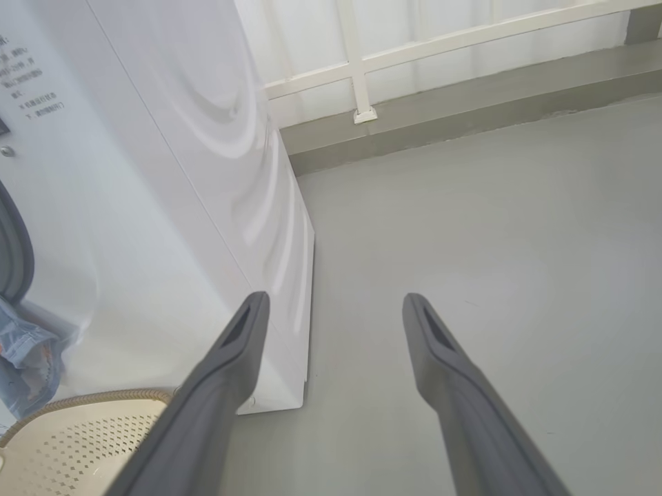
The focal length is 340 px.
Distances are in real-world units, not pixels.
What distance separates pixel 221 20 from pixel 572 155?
0.816m

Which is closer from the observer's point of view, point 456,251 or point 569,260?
point 569,260

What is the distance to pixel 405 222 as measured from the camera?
2.633 ft

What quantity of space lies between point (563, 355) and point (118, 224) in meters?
0.548

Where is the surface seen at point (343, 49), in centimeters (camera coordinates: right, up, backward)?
(3.5, 60.7, -108.0)

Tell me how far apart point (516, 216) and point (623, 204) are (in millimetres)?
188

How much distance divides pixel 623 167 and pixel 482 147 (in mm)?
334

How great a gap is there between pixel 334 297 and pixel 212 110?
1.328 ft

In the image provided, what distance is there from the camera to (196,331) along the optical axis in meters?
0.356

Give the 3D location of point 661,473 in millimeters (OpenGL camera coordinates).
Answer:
(345, -234, -323)

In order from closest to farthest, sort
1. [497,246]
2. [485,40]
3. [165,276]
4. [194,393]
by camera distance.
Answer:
1. [194,393]
2. [165,276]
3. [497,246]
4. [485,40]

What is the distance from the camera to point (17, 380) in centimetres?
36.3

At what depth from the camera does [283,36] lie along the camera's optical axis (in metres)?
1.061

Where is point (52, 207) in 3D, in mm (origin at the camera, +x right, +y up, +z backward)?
(-236, 34, -281)

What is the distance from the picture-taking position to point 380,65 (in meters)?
1.095

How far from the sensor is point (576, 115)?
97.1 cm

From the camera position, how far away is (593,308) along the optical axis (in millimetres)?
497

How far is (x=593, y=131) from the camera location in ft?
2.900

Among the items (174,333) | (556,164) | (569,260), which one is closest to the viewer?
(174,333)

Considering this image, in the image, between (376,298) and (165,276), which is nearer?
(165,276)

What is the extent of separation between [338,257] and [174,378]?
1.431 ft

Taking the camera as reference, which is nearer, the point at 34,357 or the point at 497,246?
the point at 34,357

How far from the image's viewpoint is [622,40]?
1.119 m
